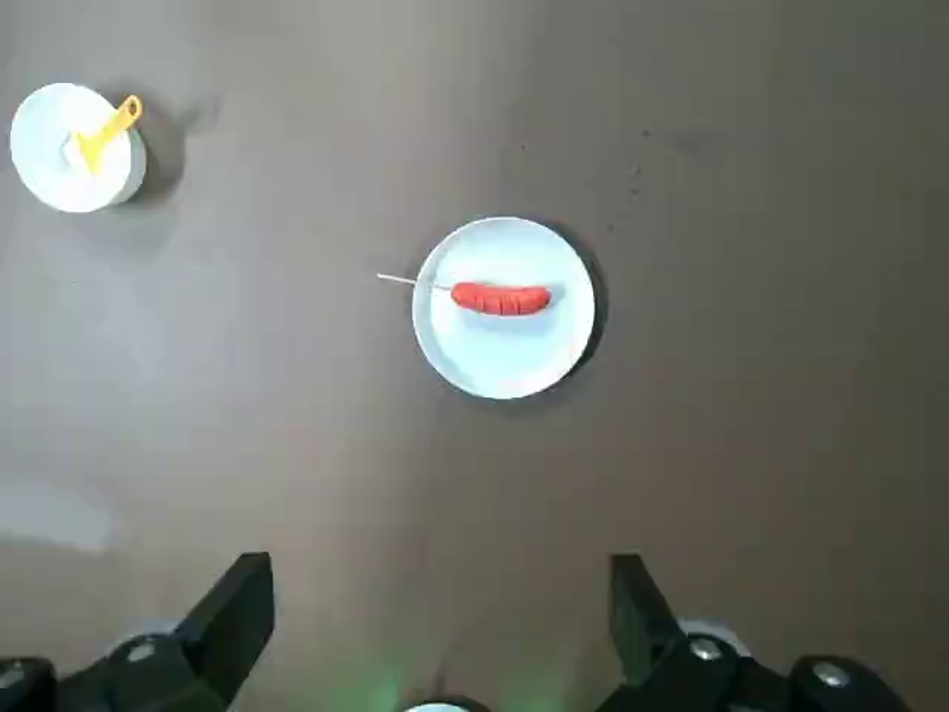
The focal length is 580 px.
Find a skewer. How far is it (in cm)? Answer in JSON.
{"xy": [399, 279], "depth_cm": 59.9}
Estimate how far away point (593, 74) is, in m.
0.558
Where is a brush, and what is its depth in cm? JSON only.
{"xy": [108, 129], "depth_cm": 54.2}
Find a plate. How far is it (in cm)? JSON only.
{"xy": [504, 365], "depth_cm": 60.6}
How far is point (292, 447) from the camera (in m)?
0.635
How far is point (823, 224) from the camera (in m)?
0.570
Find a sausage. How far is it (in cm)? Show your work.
Pixel: (501, 300)
Edge pixels: (450, 296), (550, 303)
Size in pixels = sqrt((550 - 450)^2 + (303 - 296)^2) = 100 px
Real size: about 9.9 cm
Depth = focal length * real size / size in pixels = 580 * 9.9 / 100 = 57.4 cm
